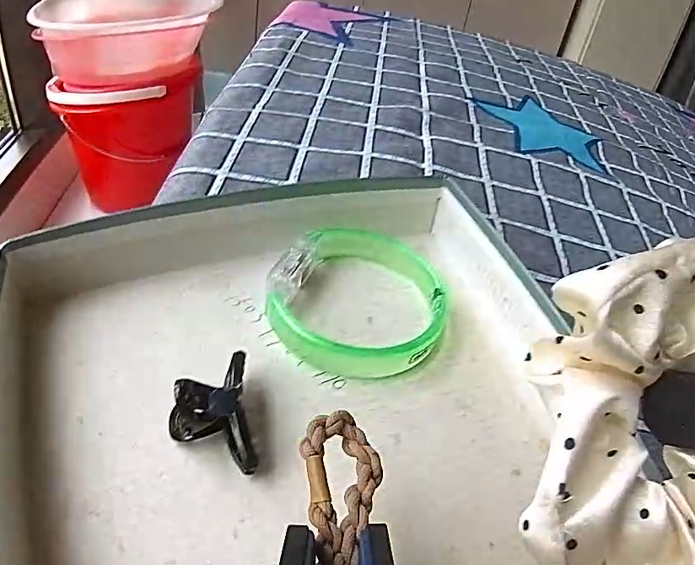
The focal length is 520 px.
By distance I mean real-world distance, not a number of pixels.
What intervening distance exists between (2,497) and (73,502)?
2.9cm

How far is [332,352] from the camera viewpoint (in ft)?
0.619

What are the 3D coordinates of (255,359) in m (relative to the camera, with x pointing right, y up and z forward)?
(-0.035, -0.029, 0.194)

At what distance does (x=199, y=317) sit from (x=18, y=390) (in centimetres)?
7.8

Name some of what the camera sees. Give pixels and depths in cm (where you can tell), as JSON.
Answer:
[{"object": "translucent green bangle", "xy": [359, 316]}, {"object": "braided brown hair tie", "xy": [340, 497]}, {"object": "checked tablecloth", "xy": [545, 110], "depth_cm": 45.1}, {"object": "red bucket", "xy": [127, 135], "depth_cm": 96.4}, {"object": "white tray", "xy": [131, 506], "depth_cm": 14.6}, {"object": "pink basin", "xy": [123, 29], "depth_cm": 79.5}]

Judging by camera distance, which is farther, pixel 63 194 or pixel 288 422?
pixel 63 194

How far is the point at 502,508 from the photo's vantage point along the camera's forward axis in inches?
6.47

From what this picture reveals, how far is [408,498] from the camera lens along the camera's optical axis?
0.162m

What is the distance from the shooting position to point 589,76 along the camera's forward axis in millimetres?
594

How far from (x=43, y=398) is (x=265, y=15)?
4.799 feet

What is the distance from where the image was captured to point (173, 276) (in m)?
0.222

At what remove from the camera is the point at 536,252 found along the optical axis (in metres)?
0.281

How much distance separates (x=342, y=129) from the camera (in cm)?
34.7

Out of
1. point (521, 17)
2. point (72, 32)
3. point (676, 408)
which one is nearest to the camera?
point (676, 408)

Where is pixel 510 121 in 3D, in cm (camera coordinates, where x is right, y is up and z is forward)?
(13.4, 14.0, 41.0)

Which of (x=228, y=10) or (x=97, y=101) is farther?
(x=228, y=10)

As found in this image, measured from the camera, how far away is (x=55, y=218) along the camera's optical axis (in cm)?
109.0

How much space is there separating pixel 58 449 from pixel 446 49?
533 millimetres
